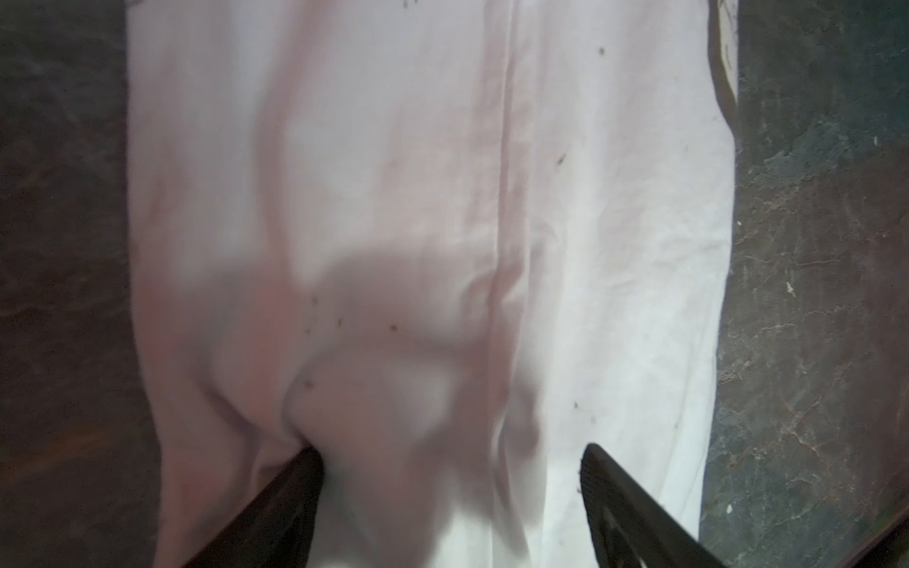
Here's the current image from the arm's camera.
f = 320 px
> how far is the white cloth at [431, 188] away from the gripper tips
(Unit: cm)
7.6 centimeters away.
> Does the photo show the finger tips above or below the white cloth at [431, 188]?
In the photo, the finger tips are below the white cloth at [431, 188].
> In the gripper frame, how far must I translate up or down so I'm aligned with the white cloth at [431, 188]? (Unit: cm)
It's 6.9 centimeters up.
